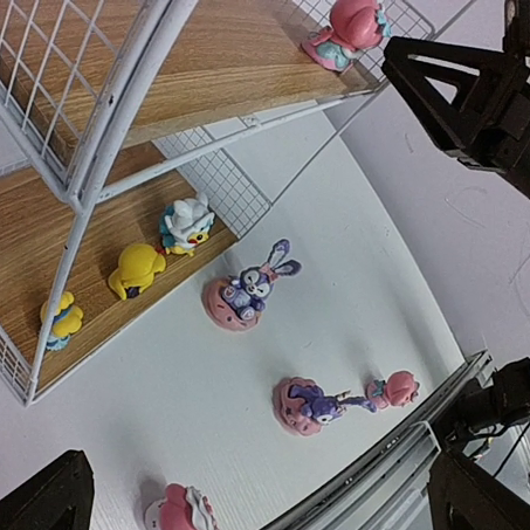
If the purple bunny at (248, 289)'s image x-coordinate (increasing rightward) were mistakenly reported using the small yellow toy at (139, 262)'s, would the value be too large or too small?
Too small

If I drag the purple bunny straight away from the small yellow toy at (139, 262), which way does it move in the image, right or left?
Right

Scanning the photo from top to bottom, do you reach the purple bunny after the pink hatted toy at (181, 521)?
No

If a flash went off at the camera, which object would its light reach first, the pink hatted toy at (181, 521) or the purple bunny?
The pink hatted toy

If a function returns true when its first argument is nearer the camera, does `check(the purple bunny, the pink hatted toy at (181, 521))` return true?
No

